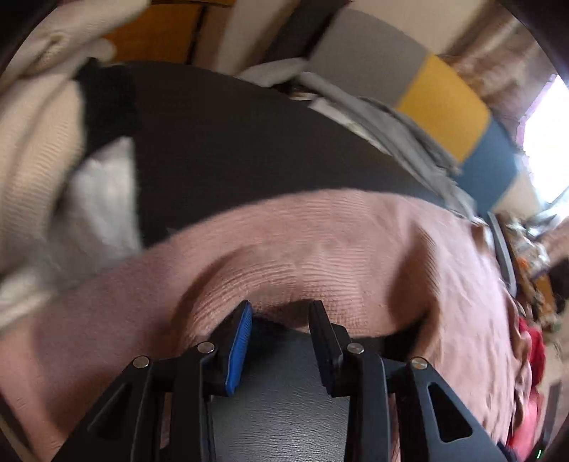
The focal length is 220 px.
For the surface at (141,98) versus the surface at (326,379), closer to the camera is the surface at (326,379).
For the surface at (279,156) versus the surface at (335,204), closer to the camera is the surface at (335,204).
For the surface at (208,313) versus the surface at (283,148), closer to the camera is the surface at (208,313).
The real-world distance between the surface at (335,204) and the surface at (326,379) is approximately 13cm.
The surface at (293,105) appears at a camera distance of 28cm.
The surface at (208,313) and the surface at (293,105) sit about 31cm from each other.
Going straight from the surface at (283,148) to the surface at (141,98) covers 20cm.
